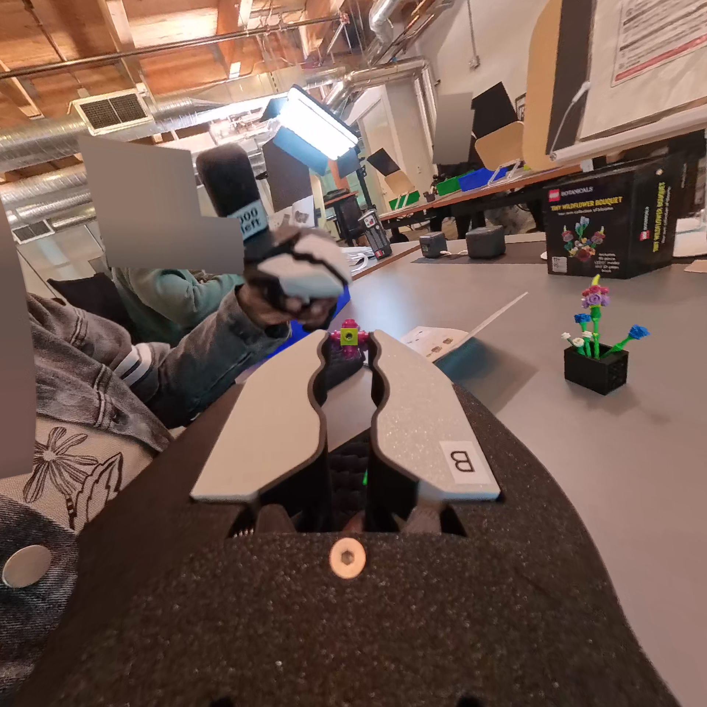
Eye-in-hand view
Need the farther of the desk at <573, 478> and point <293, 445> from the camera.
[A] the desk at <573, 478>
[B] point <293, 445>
[A]
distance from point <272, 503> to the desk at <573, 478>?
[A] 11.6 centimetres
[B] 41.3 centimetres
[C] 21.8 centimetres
[C]
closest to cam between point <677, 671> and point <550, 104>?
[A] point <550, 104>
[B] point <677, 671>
[B]
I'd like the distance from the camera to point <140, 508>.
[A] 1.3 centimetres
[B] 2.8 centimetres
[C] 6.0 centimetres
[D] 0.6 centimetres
[C]
